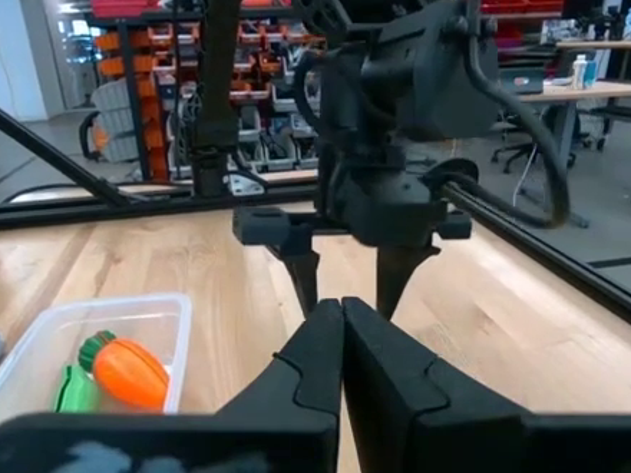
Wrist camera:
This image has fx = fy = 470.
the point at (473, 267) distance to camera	54.4cm
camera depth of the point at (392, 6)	32.9cm
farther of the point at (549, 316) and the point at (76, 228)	the point at (76, 228)
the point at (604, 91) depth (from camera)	281.2cm
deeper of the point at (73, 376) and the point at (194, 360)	the point at (194, 360)
